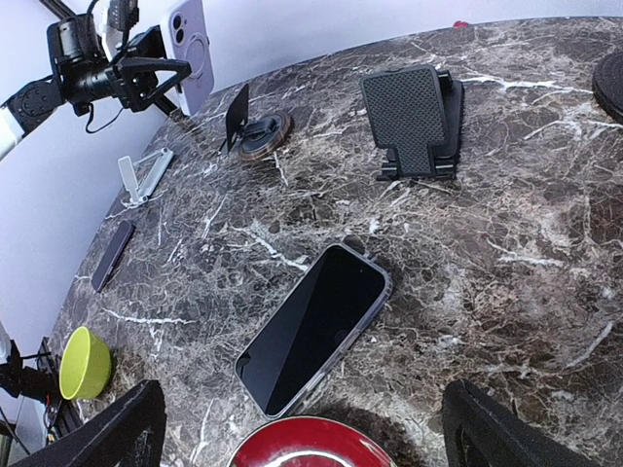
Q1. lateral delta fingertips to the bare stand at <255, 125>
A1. 7.2 centimeters to the left.

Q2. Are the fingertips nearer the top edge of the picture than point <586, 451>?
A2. Yes.

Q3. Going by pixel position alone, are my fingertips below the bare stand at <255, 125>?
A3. Yes.

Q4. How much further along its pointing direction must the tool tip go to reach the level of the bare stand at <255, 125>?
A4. 43.5 centimeters.

